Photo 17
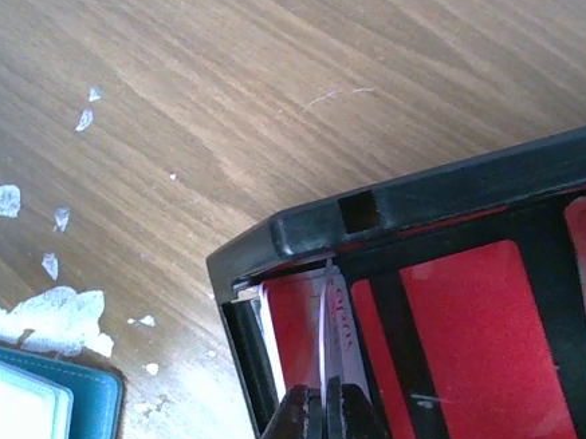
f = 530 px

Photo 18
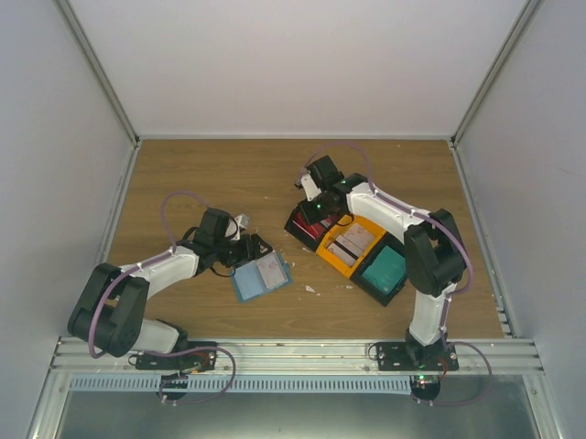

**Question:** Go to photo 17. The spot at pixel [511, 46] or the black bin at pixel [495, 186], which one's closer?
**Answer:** the black bin at pixel [495, 186]

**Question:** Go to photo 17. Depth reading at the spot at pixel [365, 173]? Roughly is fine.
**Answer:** 17cm

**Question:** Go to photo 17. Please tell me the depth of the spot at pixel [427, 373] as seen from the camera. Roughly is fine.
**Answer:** 15cm

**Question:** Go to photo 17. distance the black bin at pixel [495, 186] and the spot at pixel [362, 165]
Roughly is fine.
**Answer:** 9cm

